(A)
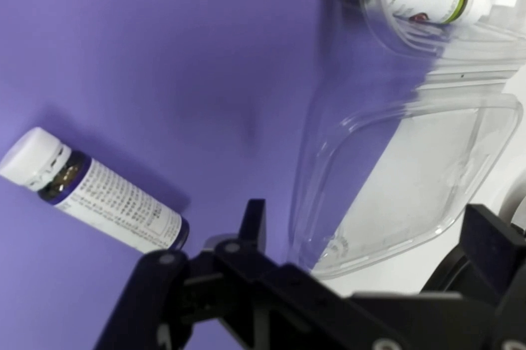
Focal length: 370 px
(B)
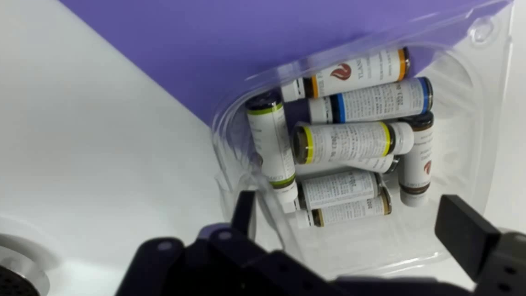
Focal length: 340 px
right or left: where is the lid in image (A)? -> right
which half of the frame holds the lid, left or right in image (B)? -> right
